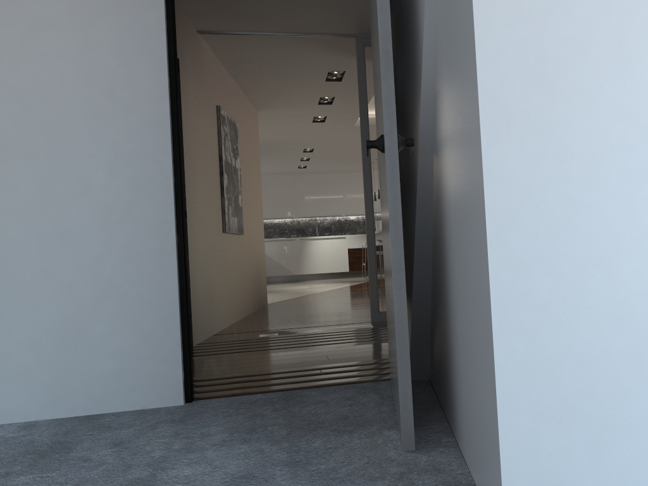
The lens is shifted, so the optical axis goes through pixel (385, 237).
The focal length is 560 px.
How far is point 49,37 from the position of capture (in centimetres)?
234

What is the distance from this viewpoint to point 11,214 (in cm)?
229

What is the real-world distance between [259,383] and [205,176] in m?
2.38

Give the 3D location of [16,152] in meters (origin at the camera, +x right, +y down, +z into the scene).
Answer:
(-1.52, -0.35, 2.30)

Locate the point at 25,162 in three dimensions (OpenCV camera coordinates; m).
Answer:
(-1.49, -0.31, 2.31)

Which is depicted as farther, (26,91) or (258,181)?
(258,181)

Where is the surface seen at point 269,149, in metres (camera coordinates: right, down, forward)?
(-2.03, -1.56, 9.81)

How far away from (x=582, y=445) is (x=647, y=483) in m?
0.16

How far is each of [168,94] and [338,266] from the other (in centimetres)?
1052

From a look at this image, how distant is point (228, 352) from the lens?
366 cm

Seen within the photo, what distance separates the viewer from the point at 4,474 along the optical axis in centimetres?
170

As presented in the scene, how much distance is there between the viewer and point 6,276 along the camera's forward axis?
228cm

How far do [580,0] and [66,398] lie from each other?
238 centimetres

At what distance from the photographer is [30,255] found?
2301 mm

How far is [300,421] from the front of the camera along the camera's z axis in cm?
208

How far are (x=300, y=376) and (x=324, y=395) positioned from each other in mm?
434

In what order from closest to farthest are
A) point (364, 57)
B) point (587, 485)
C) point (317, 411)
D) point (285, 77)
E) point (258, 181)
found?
point (587, 485) → point (317, 411) → point (364, 57) → point (285, 77) → point (258, 181)

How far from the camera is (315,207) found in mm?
13160

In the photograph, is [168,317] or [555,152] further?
[168,317]

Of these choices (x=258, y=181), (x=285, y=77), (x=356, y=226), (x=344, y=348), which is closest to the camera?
(x=344, y=348)

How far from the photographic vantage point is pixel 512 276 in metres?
1.13

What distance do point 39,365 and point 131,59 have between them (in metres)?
1.34

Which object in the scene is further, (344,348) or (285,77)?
(285,77)
